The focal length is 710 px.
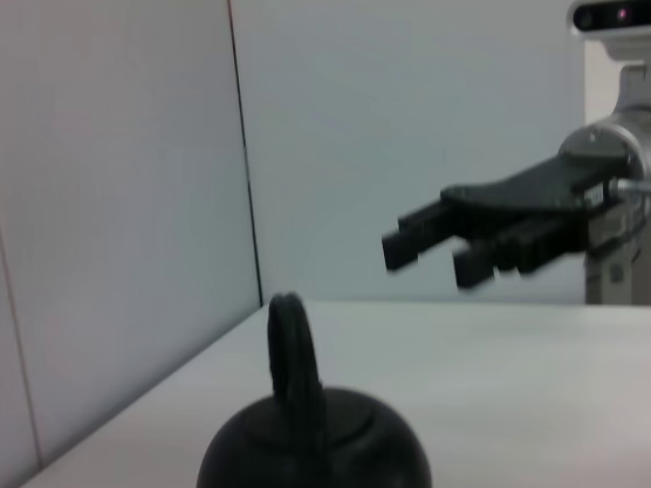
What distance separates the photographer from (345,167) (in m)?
0.876

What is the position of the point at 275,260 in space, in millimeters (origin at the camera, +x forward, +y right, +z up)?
(933, -65, -22)

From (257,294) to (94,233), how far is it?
331mm

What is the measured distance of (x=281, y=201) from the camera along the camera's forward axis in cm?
91.2

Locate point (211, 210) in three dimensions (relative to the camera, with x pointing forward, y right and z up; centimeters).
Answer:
(83.1, -13.4, 4.0)

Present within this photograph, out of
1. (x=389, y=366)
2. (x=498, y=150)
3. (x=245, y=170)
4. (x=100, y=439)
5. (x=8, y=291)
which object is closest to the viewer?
(x=8, y=291)

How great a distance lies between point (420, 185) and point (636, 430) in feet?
1.296

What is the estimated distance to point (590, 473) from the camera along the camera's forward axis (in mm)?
488

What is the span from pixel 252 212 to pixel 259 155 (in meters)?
0.076

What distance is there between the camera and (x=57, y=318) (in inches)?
23.54

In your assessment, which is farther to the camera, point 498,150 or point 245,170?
point 245,170

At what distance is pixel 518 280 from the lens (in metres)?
0.845

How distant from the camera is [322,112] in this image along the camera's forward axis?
86.8 centimetres

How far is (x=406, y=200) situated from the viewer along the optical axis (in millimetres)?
862

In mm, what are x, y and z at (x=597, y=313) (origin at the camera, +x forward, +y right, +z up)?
(788, 295, -75)

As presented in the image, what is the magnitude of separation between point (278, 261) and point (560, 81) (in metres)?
0.402

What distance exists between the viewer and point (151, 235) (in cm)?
72.1

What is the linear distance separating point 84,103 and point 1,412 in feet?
0.882

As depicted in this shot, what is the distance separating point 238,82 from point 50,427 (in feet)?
1.581

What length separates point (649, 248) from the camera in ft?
6.097

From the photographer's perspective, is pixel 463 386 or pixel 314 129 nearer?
pixel 463 386

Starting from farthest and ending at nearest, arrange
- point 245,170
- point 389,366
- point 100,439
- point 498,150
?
point 245,170, point 498,150, point 389,366, point 100,439

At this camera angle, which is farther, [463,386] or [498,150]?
[498,150]
